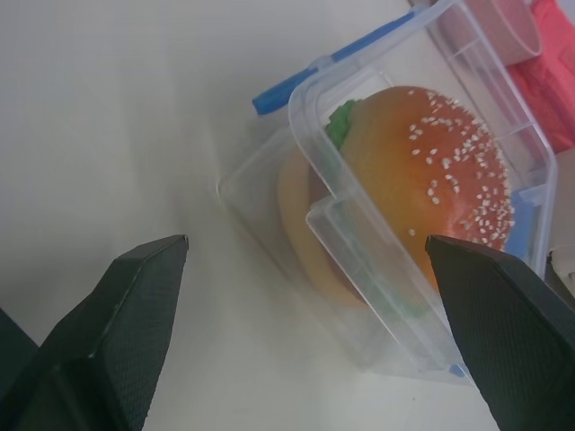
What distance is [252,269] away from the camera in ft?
0.487

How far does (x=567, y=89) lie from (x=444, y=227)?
383 millimetres

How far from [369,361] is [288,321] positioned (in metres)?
0.049

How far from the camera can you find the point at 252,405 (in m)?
0.132

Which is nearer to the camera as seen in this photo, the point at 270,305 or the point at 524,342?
the point at 524,342

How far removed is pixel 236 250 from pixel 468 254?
3.58 inches

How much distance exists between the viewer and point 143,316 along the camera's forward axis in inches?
2.77

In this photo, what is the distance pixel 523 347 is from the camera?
63 millimetres

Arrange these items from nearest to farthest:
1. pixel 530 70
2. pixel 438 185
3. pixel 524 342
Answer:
pixel 524 342 → pixel 438 185 → pixel 530 70

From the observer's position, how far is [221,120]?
0.164m

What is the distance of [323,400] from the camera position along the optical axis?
0.151 metres

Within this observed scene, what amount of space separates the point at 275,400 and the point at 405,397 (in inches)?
2.95

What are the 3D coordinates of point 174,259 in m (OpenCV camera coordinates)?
(-0.029, 0.011, 0.090)

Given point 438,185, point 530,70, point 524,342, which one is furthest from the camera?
point 530,70

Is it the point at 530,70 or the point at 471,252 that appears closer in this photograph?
the point at 471,252

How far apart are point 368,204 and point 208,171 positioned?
0.073 meters

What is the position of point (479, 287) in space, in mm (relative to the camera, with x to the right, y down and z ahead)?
(42, 16, 77)

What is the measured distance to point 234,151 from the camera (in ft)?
0.531

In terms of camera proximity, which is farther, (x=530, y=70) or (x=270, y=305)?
(x=530, y=70)

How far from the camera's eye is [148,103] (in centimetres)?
14.8

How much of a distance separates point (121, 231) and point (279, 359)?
8.0cm

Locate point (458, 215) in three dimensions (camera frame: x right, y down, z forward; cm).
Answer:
(6.1, 0.0, 12.6)

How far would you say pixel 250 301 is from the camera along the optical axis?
0.473 feet
